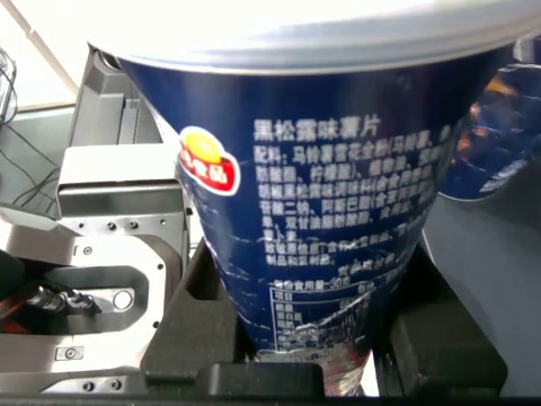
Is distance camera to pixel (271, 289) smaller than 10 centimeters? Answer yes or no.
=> Yes.
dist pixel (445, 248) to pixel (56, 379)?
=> About 34.7 centimeters.
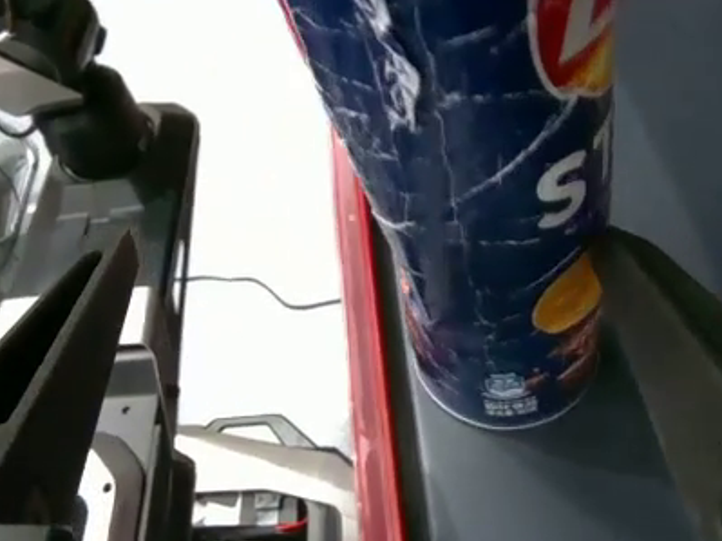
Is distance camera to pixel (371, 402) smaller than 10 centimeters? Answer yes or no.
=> No.
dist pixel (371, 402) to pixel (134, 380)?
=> About 24.9 centimeters.
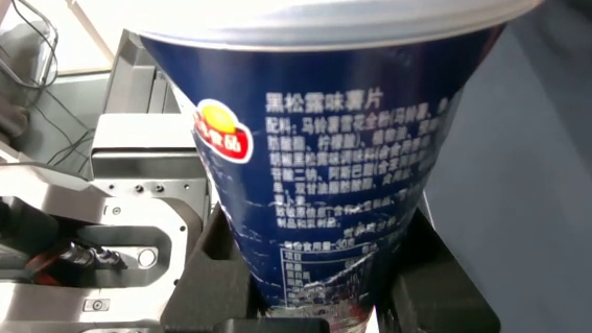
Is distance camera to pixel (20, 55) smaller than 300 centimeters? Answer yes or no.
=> Yes.
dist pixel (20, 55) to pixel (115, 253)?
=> About 183.1 centimeters.
